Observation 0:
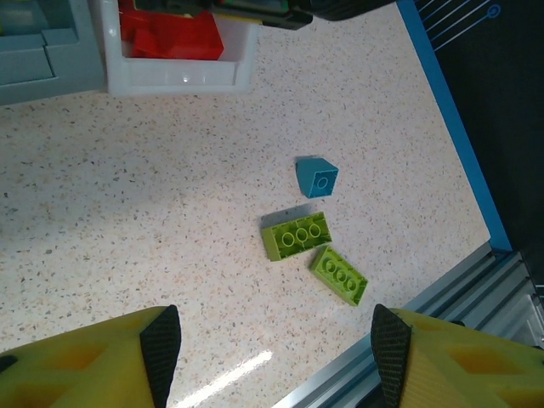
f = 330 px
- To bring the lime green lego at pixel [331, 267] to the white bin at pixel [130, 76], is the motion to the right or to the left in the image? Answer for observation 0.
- Left
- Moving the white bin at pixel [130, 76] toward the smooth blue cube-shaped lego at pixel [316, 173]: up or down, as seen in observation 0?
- Down
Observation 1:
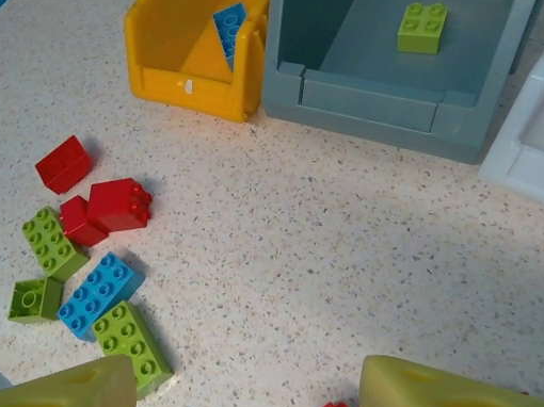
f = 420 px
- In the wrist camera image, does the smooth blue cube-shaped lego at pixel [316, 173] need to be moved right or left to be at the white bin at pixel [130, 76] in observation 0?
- Left
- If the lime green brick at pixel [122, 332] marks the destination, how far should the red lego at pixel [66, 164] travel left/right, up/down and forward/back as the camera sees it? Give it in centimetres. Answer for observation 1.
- Right: 7.5 cm; down: 13.1 cm; back: 8.4 cm
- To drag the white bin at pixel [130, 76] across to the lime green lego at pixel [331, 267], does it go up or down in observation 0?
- Down
